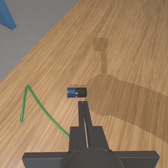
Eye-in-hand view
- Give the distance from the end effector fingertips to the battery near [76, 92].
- Roughly 58 millimeters
